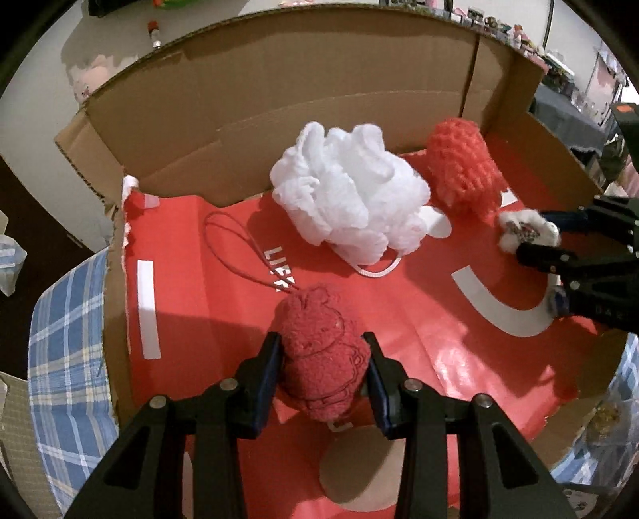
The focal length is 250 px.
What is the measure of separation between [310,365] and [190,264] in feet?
0.32

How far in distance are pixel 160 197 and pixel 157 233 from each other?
3.4 centimetres

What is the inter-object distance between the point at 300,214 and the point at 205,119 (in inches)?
3.53

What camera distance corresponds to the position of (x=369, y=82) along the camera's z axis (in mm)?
126

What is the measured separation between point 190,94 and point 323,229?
0.11m

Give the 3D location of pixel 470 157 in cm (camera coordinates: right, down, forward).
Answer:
(10.9, -8.7, 13.8)

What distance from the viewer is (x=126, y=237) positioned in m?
0.10

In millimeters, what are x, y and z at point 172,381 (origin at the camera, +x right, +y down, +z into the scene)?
(-76, 53, 101)

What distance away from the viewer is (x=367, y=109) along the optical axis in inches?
5.82

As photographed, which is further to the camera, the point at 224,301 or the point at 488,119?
the point at 488,119

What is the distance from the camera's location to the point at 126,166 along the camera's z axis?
0.11 meters

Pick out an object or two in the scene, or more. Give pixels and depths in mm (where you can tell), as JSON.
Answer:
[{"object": "white mesh bath pouf", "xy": [348, 180]}, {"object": "cardboard box", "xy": [240, 92], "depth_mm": 108}, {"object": "blue plaid cloth", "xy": [68, 339]}, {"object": "red fuzzy plush", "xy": [324, 351], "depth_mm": 97}, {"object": "red knitted pouf", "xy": [463, 172], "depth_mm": 144}]

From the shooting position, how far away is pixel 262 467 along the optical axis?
0.10 meters

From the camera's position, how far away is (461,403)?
0.227 ft

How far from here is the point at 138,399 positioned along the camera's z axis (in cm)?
7.8

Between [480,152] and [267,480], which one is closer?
[267,480]

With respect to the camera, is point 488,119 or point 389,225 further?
point 488,119

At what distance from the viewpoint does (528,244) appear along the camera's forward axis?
0.429ft
